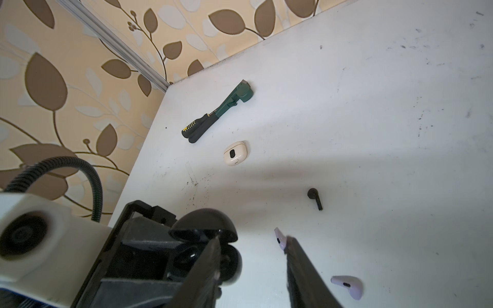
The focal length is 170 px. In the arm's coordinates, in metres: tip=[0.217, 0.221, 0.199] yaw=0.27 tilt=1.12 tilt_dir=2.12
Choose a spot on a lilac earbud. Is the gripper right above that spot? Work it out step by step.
Lilac earbud: pixel (279, 238)
Spot straight below the gripper: (319, 260)
Offset right in the picture ≈ -0.051 m
Offset up in the picture ≈ 0.027 m
Picture right, in the arm's axes = (cos(yaw), sin(yaw)) = (cos(0.27), sin(0.27)) = (0.964, 0.267)
Picture up, in the arm's axes = (-sin(yaw), cos(yaw)) = (-0.267, 0.964)
Move = offset right · picture right + offset up · picture up = -0.051 · (0.964, 0.267) + 0.027 · (-0.267, 0.964) = (-0.056, 0.012) m
Goal = tip + move = (0.217, 0.221) + (-0.056, 0.012) = (0.161, 0.233) m
Length of the move = √((-0.056)² + 0.012²) = 0.057 m
Lined up (within 0.02 m)? 0.057 ≥ 0.02, so no
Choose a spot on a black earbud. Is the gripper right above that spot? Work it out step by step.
Black earbud: pixel (314, 195)
Spot straight below the gripper: (319, 260)
Offset right in the picture ≈ 0.011 m (as if seen from straight overhead; perspective puts the point's pixel left of the landing spot)
Offset up in the picture ≈ 0.079 m
Picture right, in the arm's axes = (cos(yaw), sin(yaw)) = (cos(0.27), sin(0.27)) = (0.964, 0.267)
Picture up, in the arm's axes = (-sin(yaw), cos(yaw)) = (-0.267, 0.964)
Move = offset right · picture right + offset up · picture up = 0.011 · (0.964, 0.267) + 0.079 · (-0.267, 0.964) = (-0.010, 0.079) m
Goal = tip + move = (0.217, 0.221) + (-0.010, 0.079) = (0.207, 0.300) m
Length of the move = √((-0.010)² + 0.079²) = 0.080 m
Lined up (within 0.02 m)? 0.080 ≥ 0.02, so no
